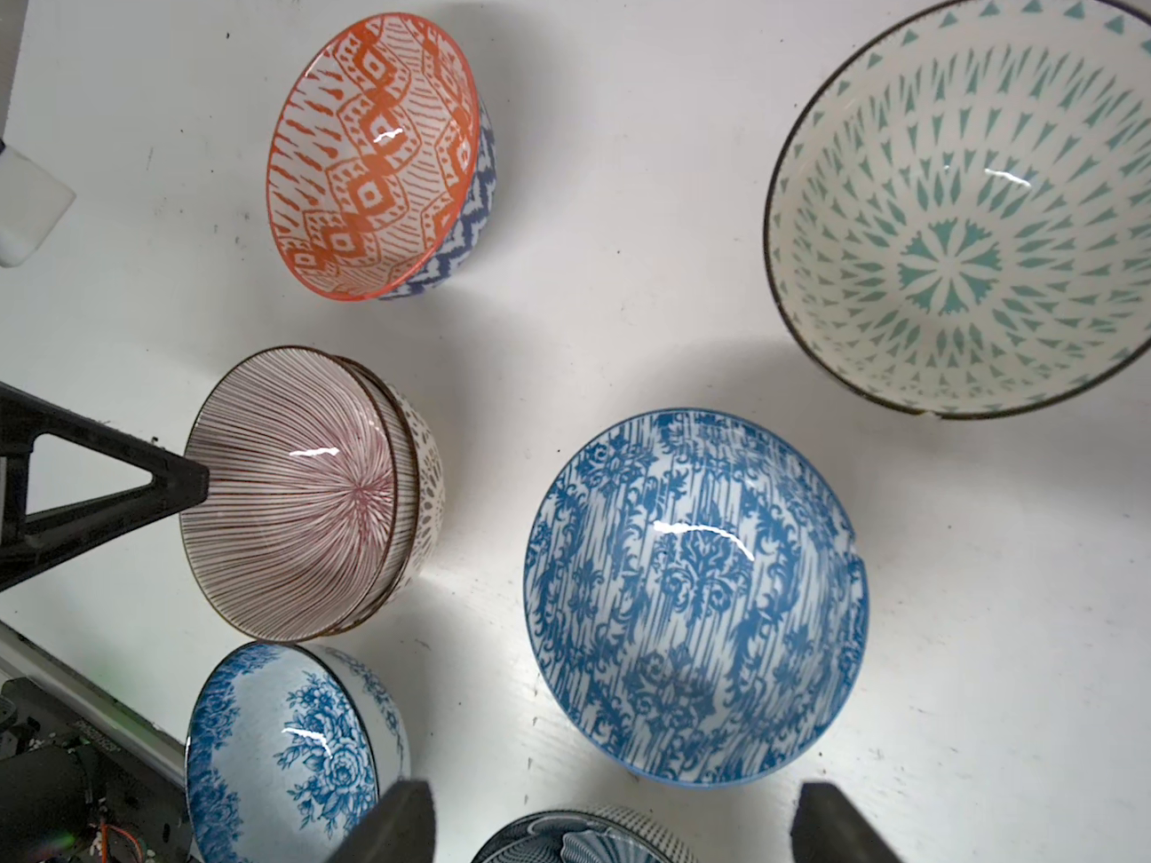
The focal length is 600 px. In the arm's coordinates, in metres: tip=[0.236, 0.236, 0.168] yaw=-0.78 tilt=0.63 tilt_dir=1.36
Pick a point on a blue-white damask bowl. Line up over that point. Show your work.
Blue-white damask bowl: pixel (694, 564)
Spot straight below the gripper: (740, 637)
Offset right in the picture ≈ -0.019 m
Offset up in the picture ≈ 0.025 m
Picture right, in the arm's axes = (cos(yaw), sin(yaw)) = (cos(-0.78), sin(-0.78)) = (0.711, -0.703)
Picture up, in the arm's axes = (-sin(yaw), cos(yaw)) = (0.703, 0.711)
Move = offset right · picture right + offset up · picture up = -0.019 · (0.711, -0.703) + 0.025 · (0.703, 0.711) = (0.004, 0.031) m
New position = tip + move = (0.236, 0.236) + (0.004, 0.031) = (0.240, 0.267) m
Length of the move = √(0.004² + 0.031²) = 0.031 m
Lined up to begin with (within 0.02 m)? 0.031 ≥ 0.02, so no
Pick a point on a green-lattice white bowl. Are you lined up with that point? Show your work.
Green-lattice white bowl: pixel (1001, 191)
Spot straight below the gripper: (740, 637)
Offset right in the picture ≈ 0.092 m
Offset up in the picture ≈ 0.153 m
Picture right, in the arm's axes = (cos(yaw), sin(yaw)) = (cos(-0.78), sin(-0.78)) = (0.711, -0.703)
Picture up, in the arm's axes = (-sin(yaw), cos(yaw)) = (0.703, 0.711)
Move = offset right · picture right + offset up · picture up = 0.092 · (0.711, -0.703) + 0.153 · (0.703, 0.711) = (0.173, 0.044) m
New position = tip + move = (0.236, 0.236) + (0.173, 0.044) = (0.409, 0.280) m
Length of the move = √(0.173² + 0.044²) = 0.179 m
Lined up (within 0.02 m)? 0.179 ≥ 0.02, so no
